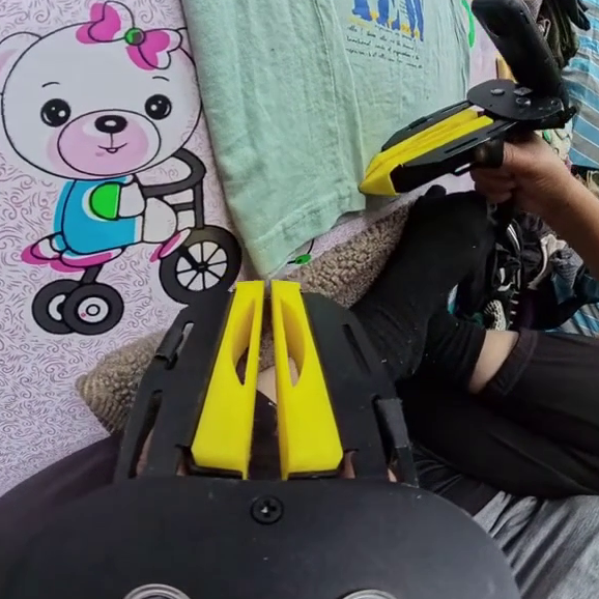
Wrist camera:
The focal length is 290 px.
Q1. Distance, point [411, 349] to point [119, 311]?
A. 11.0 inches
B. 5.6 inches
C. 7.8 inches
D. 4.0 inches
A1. A

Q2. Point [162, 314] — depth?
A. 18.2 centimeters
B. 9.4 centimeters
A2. A

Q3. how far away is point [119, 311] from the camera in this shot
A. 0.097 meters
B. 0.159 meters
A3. B

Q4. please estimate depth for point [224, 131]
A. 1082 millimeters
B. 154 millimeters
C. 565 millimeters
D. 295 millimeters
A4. B

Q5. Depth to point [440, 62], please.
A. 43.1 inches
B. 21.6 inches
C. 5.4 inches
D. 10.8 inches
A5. D

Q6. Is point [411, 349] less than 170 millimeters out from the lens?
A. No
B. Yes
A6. A

